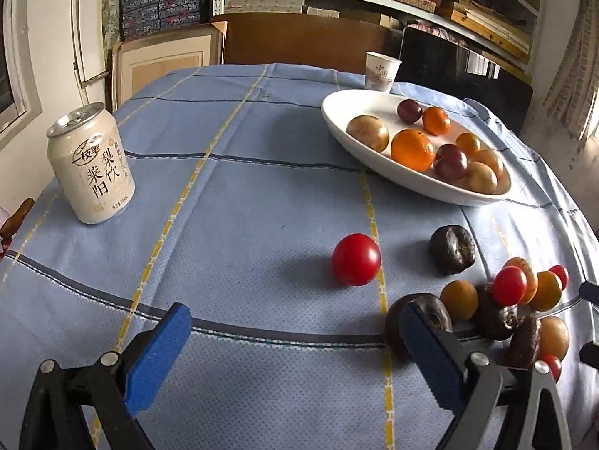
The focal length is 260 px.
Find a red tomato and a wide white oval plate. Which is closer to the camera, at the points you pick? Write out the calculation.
Red tomato: at (357, 255), depth ~ 14.6 cm
Wide white oval plate: at (340, 107), depth ~ 29.9 cm
Compare the depths: 14.6 < 29.9
Closer: red tomato
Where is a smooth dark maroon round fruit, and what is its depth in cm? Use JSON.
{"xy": [410, 111], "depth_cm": 32.0}
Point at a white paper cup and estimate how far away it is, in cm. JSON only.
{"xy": [382, 67], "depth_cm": 39.7}
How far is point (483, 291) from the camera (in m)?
0.14
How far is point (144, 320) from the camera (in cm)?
13.1
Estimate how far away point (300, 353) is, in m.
0.13
